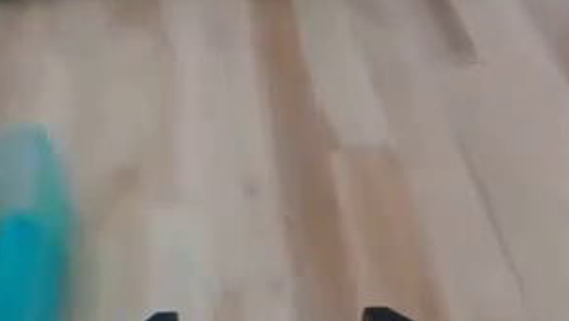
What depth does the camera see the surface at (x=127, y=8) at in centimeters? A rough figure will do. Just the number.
56
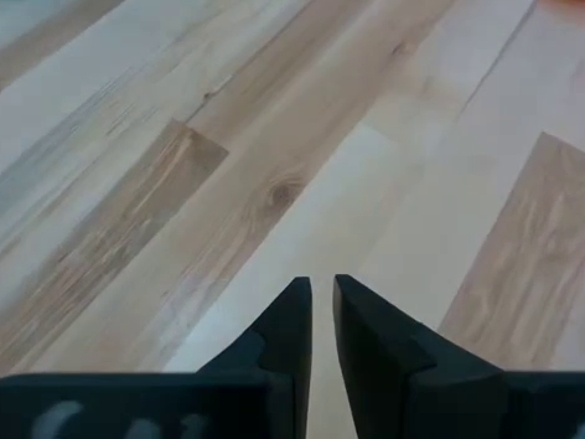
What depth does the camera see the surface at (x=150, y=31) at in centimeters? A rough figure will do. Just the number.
24
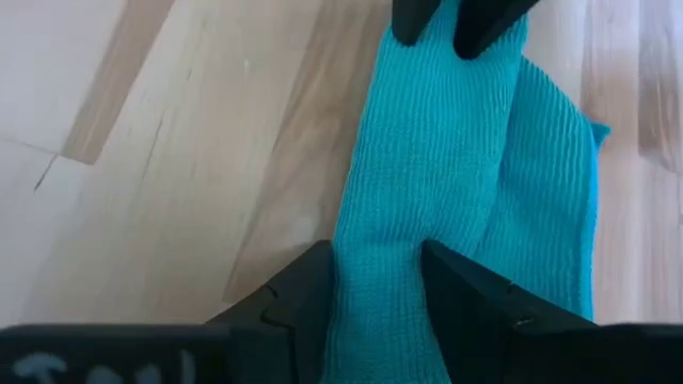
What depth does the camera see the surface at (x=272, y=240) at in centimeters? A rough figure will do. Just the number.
10
